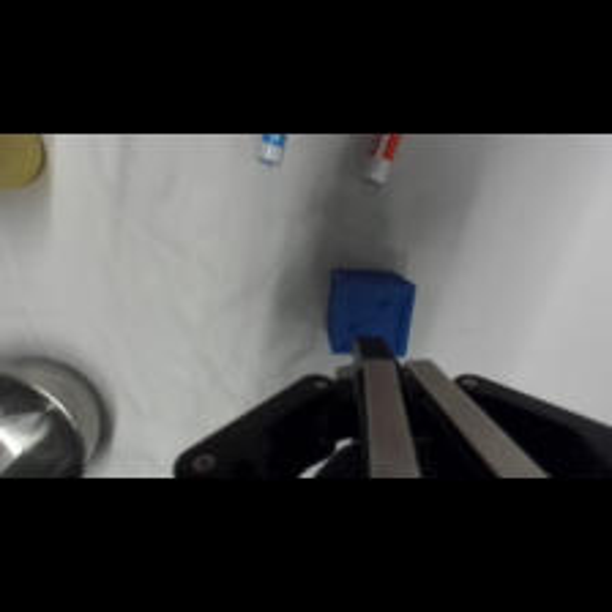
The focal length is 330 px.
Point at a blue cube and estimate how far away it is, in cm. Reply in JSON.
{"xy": [370, 307], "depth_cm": 23.2}
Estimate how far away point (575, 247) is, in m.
0.28
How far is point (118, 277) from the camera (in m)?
0.27
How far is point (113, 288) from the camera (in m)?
0.27
